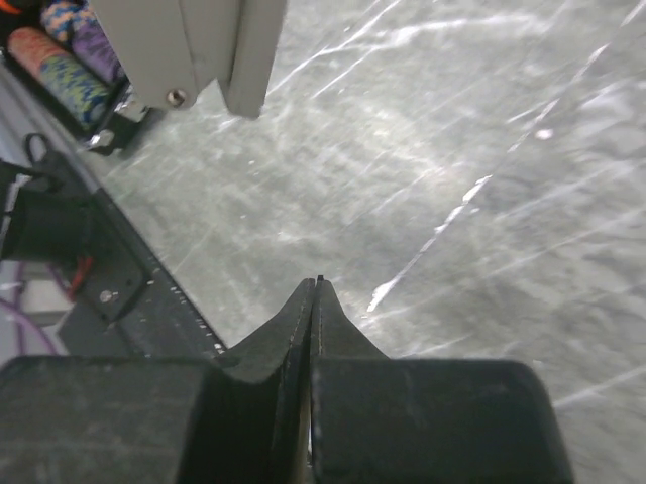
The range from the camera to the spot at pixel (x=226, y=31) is 9.8 cm.
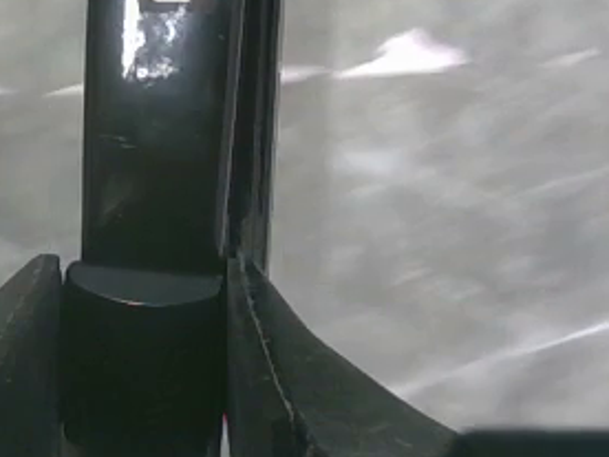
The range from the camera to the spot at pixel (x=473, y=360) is 24.9 cm.
